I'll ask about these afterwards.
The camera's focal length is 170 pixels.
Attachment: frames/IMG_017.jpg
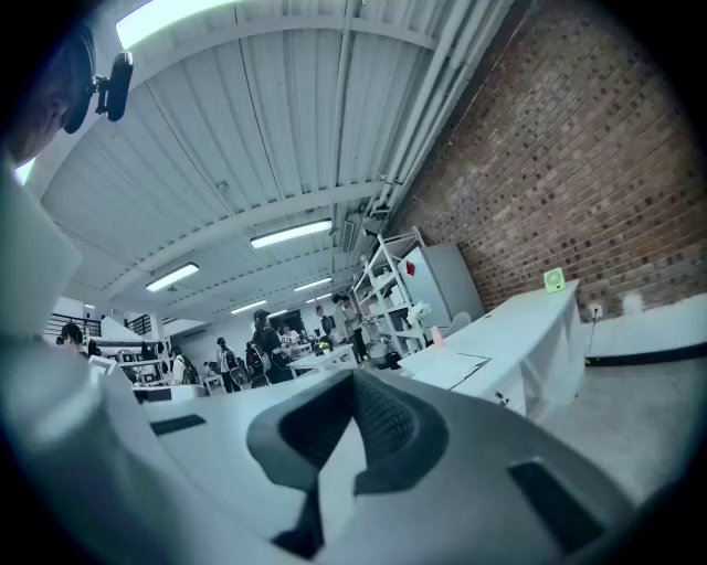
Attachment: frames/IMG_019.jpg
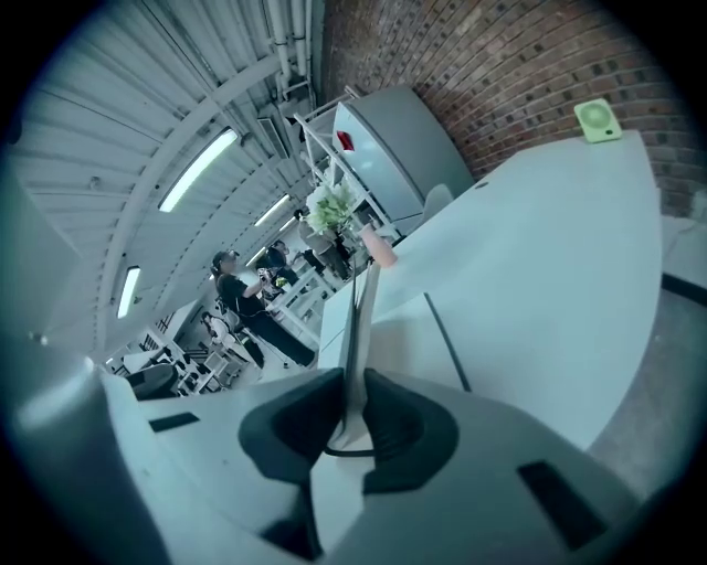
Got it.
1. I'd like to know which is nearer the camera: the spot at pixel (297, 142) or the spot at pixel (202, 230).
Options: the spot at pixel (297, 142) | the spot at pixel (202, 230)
the spot at pixel (297, 142)
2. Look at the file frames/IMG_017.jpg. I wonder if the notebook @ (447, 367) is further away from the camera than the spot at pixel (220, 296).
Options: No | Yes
No
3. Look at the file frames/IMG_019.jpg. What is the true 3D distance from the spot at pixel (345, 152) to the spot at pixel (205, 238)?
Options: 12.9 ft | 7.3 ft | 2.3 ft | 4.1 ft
12.9 ft
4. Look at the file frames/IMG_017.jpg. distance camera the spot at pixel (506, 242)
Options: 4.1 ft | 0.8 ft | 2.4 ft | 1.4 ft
4.1 ft
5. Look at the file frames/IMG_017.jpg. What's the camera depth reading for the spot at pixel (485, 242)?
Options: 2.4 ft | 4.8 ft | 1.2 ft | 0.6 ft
4.8 ft
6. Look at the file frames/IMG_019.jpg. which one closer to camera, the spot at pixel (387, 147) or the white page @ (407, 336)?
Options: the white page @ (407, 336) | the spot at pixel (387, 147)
the white page @ (407, 336)
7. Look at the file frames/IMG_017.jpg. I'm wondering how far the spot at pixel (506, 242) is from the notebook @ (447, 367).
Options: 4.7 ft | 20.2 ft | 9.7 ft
4.7 ft
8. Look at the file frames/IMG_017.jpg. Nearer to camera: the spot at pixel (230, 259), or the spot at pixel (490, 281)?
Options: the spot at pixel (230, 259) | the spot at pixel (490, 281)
the spot at pixel (490, 281)
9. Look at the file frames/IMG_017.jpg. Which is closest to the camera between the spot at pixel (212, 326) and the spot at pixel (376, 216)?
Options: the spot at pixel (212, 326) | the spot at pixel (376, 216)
the spot at pixel (376, 216)
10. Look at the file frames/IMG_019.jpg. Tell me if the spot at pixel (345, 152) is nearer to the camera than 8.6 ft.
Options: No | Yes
Yes
